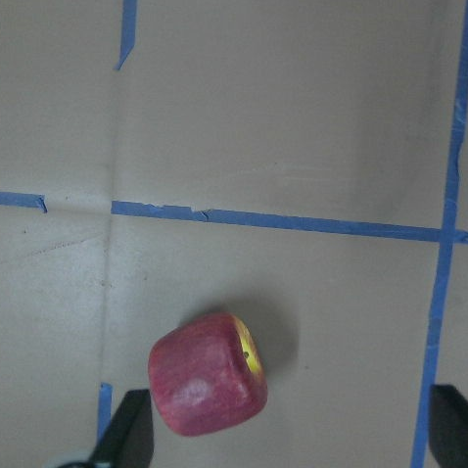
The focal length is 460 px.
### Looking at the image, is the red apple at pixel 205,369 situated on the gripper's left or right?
left

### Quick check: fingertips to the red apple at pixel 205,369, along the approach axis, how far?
119 millimeters

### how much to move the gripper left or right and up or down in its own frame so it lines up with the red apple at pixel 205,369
left by 42 millimeters and down by 40 millimeters

